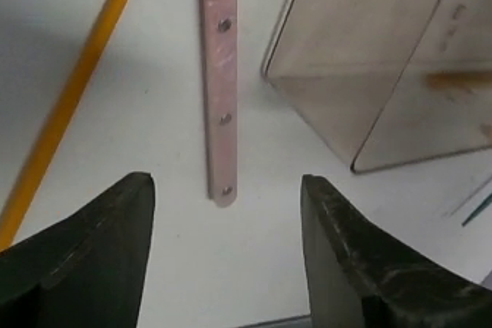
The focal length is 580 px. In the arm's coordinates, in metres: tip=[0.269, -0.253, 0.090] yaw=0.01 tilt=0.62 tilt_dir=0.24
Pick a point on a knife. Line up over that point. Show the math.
Knife: pixel (223, 90)
Spot straight below the gripper: (107, 50)
Error right in the picture ≈ 0.041 m
Error up in the picture ≈ -0.032 m
Picture right, in the arm's axes = (cos(yaw), sin(yaw)) = (cos(0.01), sin(0.01)) = (1.000, 0.010)
Picture up, in the arm's axes = (-sin(yaw), cos(yaw)) = (-0.010, 1.000)
Move = error right × picture right + error up × picture up = 0.041 × (1.000, 0.010) + (-0.032) × (-0.010, 1.000) = (0.041, -0.032) m
Goal = tip + move = (0.269, -0.253) + (0.041, -0.032) = (0.310, -0.285) m
Distance to move = √(0.041² + (-0.032)²) = 0.052 m
Lined up already (within 0.02 m)? 0.052 ≥ 0.02, so no
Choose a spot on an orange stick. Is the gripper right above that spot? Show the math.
Orange stick: pixel (88, 59)
Spot straight below the gripper: (107, 50)
Error right in the picture ≈ -0.007 m
Error up in the picture ≈ -0.002 m
Picture right, in the arm's axes = (cos(yaw), sin(yaw)) = (cos(0.01), sin(0.01)) = (1.000, 0.010)
Picture up, in the arm's axes = (-sin(yaw), cos(yaw)) = (-0.010, 1.000)
Move = error right × picture right + error up × picture up = -0.007 × (1.000, 0.010) + (-0.002) × (-0.010, 1.000) = (-0.007, -0.002) m
Goal = tip + move = (0.269, -0.253) + (-0.007, -0.002) = (0.262, -0.255) m
Distance to move = √((-0.007)² + (-0.002)²) = 0.007 m
Lined up (within 0.02 m)? 0.007 < 0.02, so yes
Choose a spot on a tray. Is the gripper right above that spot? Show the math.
Tray: pixel (447, 59)
Spot straight below the gripper: (107, 50)
Error right in the picture ≈ 0.184 m
Error up in the picture ≈ -0.078 m
Picture right, in the arm's axes = (cos(yaw), sin(yaw)) = (cos(0.01), sin(0.01)) = (1.000, 0.010)
Picture up, in the arm's axes = (-sin(yaw), cos(yaw)) = (-0.010, 1.000)
Move = error right × picture right + error up × picture up = 0.184 × (1.000, 0.010) + (-0.078) × (-0.010, 1.000) = (0.185, -0.076) m
Goal = tip + move = (0.269, -0.253) + (0.185, -0.076) = (0.454, -0.329) m
Distance to move = √(0.185² + (-0.076)²) = 0.200 m
Lined up (within 0.02 m)? 0.200 ≥ 0.02, so no
